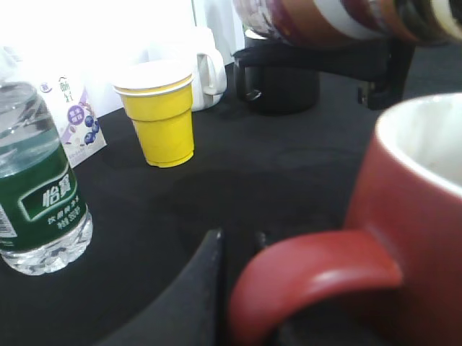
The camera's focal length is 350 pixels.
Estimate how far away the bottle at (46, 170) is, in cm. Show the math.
Actual size ≈ 10.5 cm
Edges: (46, 107), (46, 272)
Size in the image = 272 − 107 = 165 px
Distance = focal length × actual size / size in the image = 350 × 10.5 / 165 = 22.3 cm
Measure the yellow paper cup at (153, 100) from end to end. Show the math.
Actual size ≈ 10.3 cm
Edges: (152, 61), (155, 165)
Size in the image = √((155 − 152)² + (165 − 61)²) = 104 px
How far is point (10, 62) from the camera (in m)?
0.302
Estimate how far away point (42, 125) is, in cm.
20.4
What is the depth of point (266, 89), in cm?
39.5
